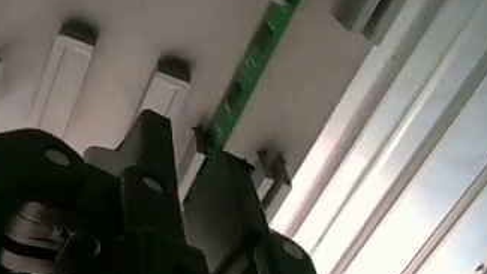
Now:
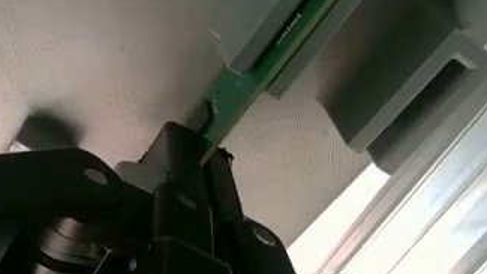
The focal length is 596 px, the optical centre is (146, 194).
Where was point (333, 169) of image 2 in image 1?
[349, 58]
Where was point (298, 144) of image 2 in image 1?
[324, 45]
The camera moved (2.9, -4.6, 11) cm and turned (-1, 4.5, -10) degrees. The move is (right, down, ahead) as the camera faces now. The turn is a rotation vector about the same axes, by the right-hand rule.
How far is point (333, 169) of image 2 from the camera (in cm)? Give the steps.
Match in image 1: (349, 58)
Lens distortion: small
With the camera's turn undone = (349, 58) rotated by (1, -4.5, 10) degrees = (320, 83)
Shift in y = 83 - 169 = -86 px
Pixels from centre = 83 - 194 = -111 px
Depth = (focal length · move down - pixels from centre · move ahead) / shift = (596 · (-4.6) - (-111) · 11) / (-86) = (-2741.6 - (-1221)) / (-86) = -1520.6 / (-86) = 17.7 cm
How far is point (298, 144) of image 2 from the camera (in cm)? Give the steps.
Match in image 1: (324, 45)
Lens distortion: small
With the camera's turn undone = (324, 45) rotated by (1, -4.5, 10) degrees = (298, 66)
Shift in y = 66 - 144 = -78 px
Pixels from centre = 66 - 194 = -128 px
Depth = (focal length · move down - pixels from centre · move ahead) / shift = (596 · (-4.6) - (-128) · 11) / (-78) = (-2741.6 - (-1408)) / (-78) = -1333.6 / (-78) = 17.1 cm
